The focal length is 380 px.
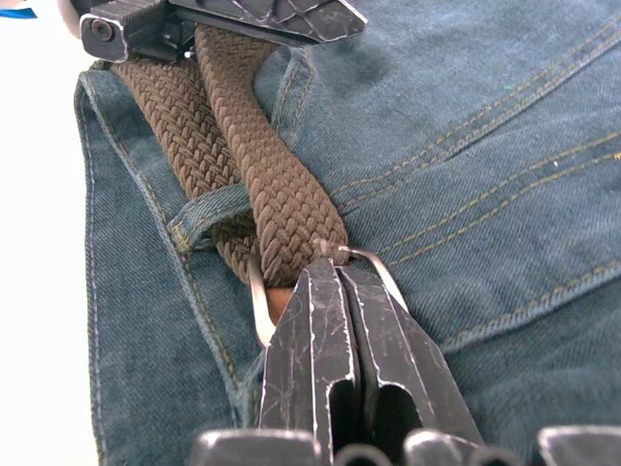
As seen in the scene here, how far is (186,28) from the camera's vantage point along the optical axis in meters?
0.155

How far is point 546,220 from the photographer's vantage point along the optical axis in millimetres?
105

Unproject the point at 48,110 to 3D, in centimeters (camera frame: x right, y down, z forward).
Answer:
(-12.8, -5.9, 18.4)

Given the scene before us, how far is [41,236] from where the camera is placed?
0.466ft

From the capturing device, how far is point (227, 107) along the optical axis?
13.5 cm

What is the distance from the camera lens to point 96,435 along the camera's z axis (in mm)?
100

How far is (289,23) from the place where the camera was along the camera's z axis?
146 millimetres

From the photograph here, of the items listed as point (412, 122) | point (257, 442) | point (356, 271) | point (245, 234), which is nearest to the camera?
point (257, 442)

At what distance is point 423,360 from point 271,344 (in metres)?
0.026

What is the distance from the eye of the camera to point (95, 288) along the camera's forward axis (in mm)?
127

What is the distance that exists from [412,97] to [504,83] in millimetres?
35

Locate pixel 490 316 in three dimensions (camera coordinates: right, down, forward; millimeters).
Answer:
(44, 21, 92)

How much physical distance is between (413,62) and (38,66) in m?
0.200

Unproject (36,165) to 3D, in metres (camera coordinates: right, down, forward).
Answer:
(-0.119, -0.028, 0.164)

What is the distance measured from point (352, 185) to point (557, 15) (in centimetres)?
12.4

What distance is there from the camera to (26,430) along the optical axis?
0.343ft

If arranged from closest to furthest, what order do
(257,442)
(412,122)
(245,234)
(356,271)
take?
1. (257,442)
2. (356,271)
3. (245,234)
4. (412,122)

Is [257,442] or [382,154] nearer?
[257,442]

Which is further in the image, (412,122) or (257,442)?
(412,122)

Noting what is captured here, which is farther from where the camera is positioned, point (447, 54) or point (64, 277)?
point (447, 54)

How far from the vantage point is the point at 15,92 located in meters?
0.198

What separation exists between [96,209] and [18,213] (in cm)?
3.5

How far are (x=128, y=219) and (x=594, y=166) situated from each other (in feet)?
0.514
